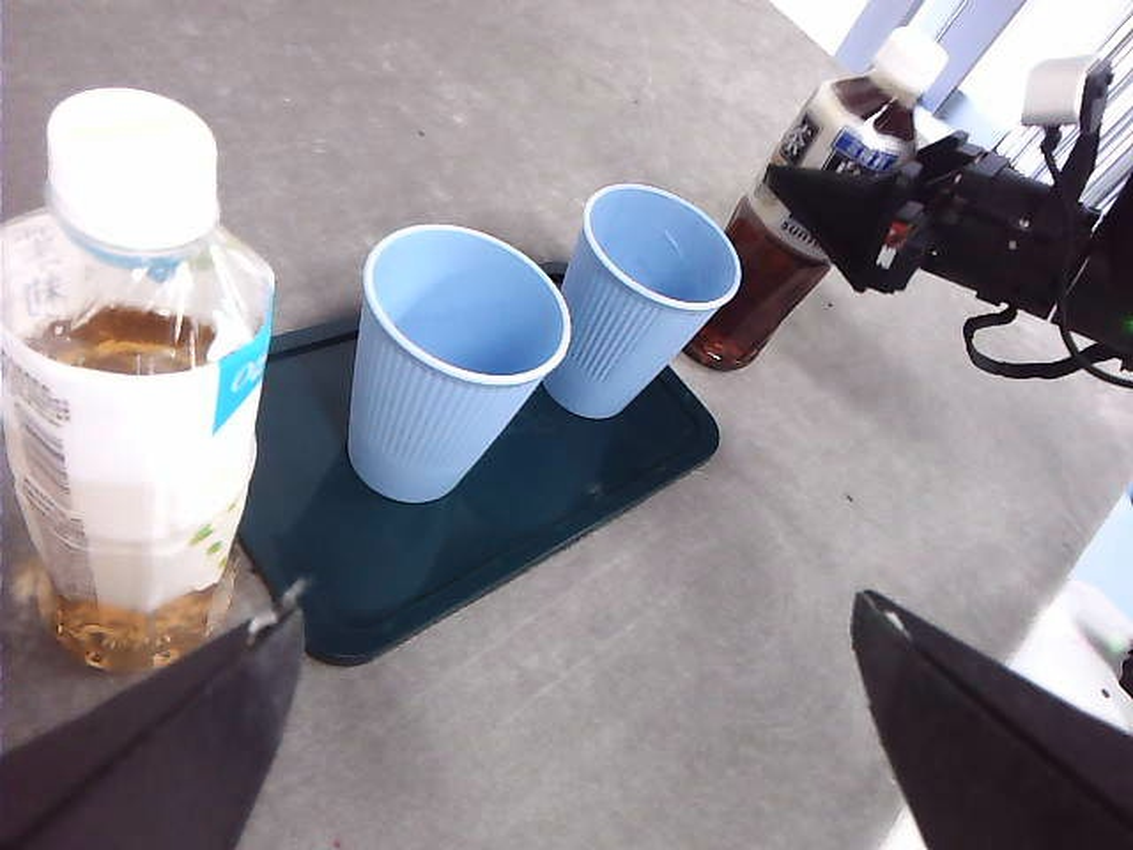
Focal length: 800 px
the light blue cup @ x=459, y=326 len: 11.9 cm.
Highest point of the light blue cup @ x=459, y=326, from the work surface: 11.4 cm.
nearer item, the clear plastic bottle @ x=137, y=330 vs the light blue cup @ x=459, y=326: The clear plastic bottle.
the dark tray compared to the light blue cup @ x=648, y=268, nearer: The dark tray.
